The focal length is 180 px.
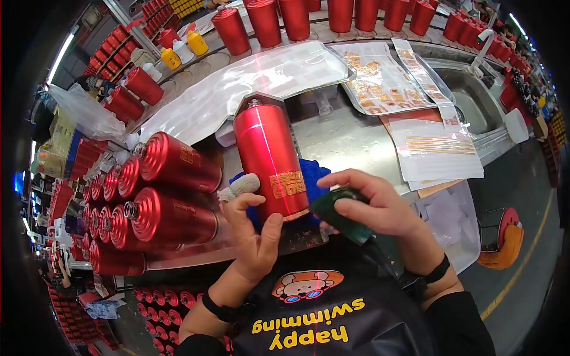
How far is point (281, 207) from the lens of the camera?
0.232m

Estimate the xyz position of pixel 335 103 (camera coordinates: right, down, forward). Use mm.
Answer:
(96, -197, 390)

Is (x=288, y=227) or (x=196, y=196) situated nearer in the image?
(x=288, y=227)

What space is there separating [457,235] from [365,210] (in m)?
1.064

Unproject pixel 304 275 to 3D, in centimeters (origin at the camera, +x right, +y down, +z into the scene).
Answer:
(1.7, 15.4, 29.1)

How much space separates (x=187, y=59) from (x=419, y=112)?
0.786 metres

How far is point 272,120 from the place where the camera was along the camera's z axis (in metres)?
0.251

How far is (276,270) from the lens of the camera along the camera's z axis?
1.114 ft

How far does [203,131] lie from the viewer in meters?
0.342

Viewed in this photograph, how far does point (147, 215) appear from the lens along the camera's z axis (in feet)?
0.615

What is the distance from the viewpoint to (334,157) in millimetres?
352

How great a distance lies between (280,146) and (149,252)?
0.425 m

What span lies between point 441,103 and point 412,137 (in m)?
0.179

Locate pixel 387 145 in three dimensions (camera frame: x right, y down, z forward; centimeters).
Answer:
(19.7, -9.0, 34.5)

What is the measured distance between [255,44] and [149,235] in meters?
0.605

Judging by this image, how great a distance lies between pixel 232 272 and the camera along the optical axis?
23.6cm

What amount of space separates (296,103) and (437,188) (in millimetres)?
369

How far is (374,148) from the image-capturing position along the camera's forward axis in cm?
34.6

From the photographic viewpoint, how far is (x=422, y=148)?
0.320m

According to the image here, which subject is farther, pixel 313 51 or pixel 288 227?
pixel 313 51

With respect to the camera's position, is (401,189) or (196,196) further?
(196,196)
